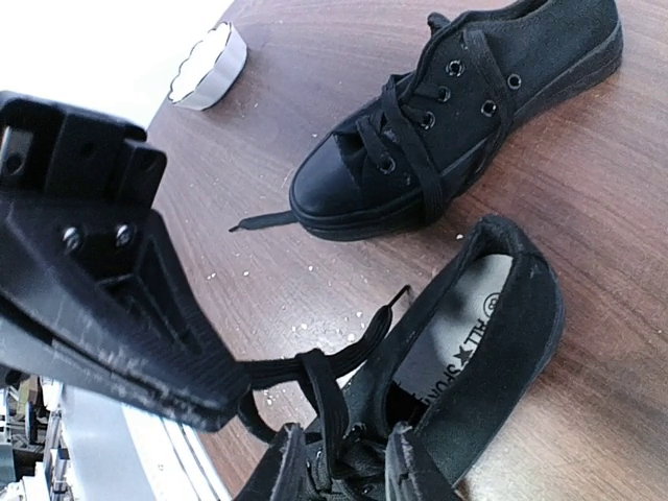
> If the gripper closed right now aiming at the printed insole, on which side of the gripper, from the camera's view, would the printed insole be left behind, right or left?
right
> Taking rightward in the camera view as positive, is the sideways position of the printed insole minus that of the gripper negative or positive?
positive
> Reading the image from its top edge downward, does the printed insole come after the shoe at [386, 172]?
yes
